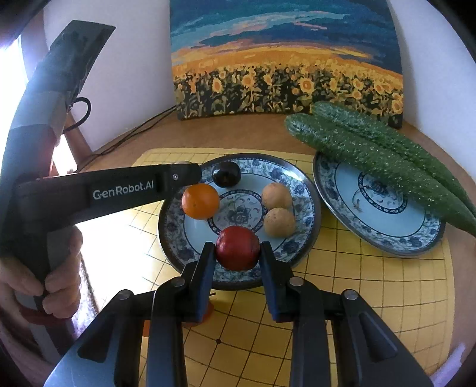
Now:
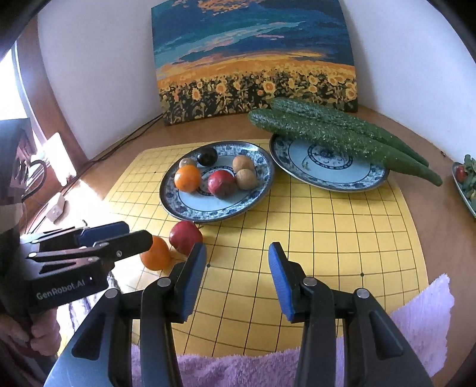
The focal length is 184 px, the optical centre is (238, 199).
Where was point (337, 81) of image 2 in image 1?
[384, 89]
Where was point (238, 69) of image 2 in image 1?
[270, 60]
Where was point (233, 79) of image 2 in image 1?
[264, 71]
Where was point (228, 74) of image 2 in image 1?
[258, 65]
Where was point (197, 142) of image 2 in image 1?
[215, 147]
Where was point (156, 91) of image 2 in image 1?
[170, 79]
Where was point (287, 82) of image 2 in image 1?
[329, 83]
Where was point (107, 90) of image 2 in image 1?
[115, 75]
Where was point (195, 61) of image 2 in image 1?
[219, 46]
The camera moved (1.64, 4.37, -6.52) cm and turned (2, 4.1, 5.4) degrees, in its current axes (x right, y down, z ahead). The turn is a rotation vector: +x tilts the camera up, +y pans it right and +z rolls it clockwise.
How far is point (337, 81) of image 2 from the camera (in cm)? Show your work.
Match in image 1: (384, 89)
Lens distortion: too large to triangulate
Depth: about 31.2 cm
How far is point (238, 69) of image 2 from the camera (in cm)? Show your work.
Match in image 1: (270, 60)
Lens distortion: too large to triangulate
Depth: about 34.0 cm
